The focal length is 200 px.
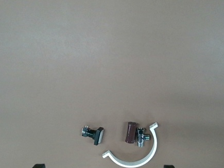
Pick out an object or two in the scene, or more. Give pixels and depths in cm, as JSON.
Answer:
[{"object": "white clip", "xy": [147, 158], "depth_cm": 59.8}]

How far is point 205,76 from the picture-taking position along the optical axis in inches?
22.91

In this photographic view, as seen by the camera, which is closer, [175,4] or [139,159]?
[175,4]

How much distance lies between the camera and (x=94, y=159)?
2.077 ft

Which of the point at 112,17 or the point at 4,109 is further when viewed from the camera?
the point at 4,109

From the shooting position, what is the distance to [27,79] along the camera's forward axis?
0.627m

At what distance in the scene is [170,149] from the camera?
61.0 cm

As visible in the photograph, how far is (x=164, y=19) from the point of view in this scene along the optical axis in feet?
1.895

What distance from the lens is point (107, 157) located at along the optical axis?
2.062 ft

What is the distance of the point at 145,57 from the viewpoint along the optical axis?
59.2 cm

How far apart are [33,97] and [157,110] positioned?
15.32 inches

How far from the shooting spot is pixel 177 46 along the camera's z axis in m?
0.581

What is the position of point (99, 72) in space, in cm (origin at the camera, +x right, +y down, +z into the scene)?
(-3.5, -3.2, 60.7)

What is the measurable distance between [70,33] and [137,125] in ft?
1.126

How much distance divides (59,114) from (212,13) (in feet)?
1.762

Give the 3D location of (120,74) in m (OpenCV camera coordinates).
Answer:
(0.025, -0.029, 0.602)

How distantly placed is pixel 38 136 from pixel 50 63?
240 mm
